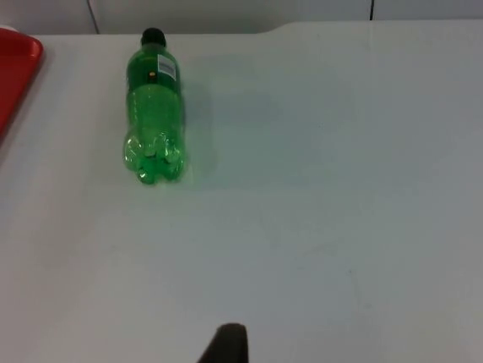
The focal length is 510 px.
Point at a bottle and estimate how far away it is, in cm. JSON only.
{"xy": [154, 151], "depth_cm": 51.4}
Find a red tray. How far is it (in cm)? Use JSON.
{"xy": [21, 51], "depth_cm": 69.8}
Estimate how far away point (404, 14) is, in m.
0.72
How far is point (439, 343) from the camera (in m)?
0.42
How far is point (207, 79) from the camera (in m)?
0.66
